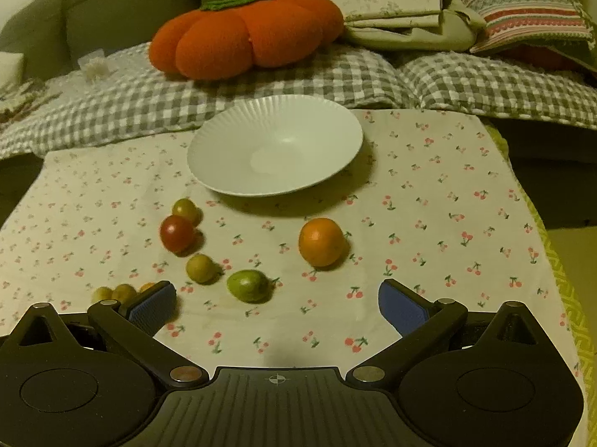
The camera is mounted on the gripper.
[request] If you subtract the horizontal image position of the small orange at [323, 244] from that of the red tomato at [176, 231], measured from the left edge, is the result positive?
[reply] no
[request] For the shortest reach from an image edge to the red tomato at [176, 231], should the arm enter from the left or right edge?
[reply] left
